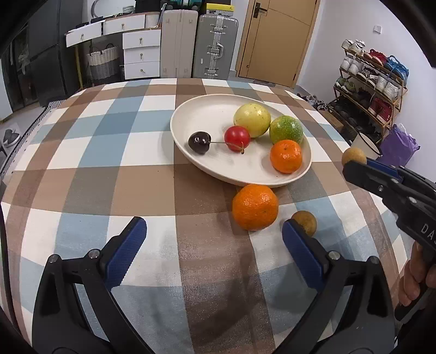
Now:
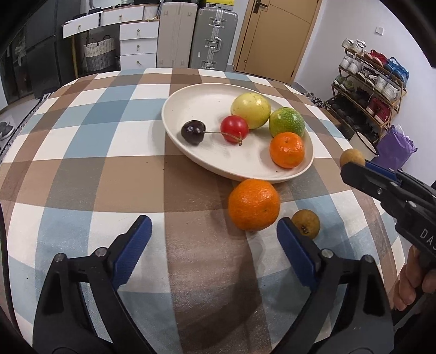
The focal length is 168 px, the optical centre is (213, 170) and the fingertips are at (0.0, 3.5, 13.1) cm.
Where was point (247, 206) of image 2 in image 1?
[249, 208]
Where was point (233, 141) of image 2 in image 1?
[237, 149]
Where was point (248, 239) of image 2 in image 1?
[250, 238]
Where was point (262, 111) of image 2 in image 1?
[262, 121]
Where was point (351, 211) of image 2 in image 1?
[349, 212]
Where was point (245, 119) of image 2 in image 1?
[246, 129]
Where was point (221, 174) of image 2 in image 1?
[226, 180]
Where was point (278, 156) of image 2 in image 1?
[277, 163]
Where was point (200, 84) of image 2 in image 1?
[204, 95]
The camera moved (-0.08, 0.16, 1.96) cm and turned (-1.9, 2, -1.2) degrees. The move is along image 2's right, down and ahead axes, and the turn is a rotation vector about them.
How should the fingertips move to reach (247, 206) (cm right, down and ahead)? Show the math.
In image 1: (249, 208)
Lens distortion: small
Corrected for the turn = (249, 208) rotated by (1.9, -2, 1.2) degrees = (242, 203)
Parallax in x = 242 - 247 = -5 px, too small to triangulate
Depth ≈ 12.6 cm
Right of the camera ≈ 2.7 cm
Down from the camera ≈ 2.8 cm
From the fingertips = (right, down, depth) - fingertips = (2.7, 2.8, 12.6) - (0.0, 3.5, 13.1) = (2.7, -0.7, -0.5) cm
Is that point where the fingertips would close? maybe
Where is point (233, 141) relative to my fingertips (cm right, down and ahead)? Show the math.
In image 1: (237, 149)
Lens distortion: small
Corrected for the turn = (237, 149) rotated by (1.9, -2, 1.2) degrees = (232, 144)
Parallax in y = 144 - 141 = 3 px, too small to triangulate
Depth ≈ 20.9 cm
Right of the camera = (x - centre x) × depth / focal length = (233 - 213) × 20.9 / 168 = 2.5 cm
Down from the camera = (y - centre y) × depth / focal length = (141 - 170) × 20.9 / 168 = -3.6 cm
From the fingertips = (right, down, depth) - fingertips = (2.5, -3.6, 20.9) - (0.0, 3.5, 13.1) = (2.5, -7.1, 7.8) cm
Is that point where the fingertips would close? no
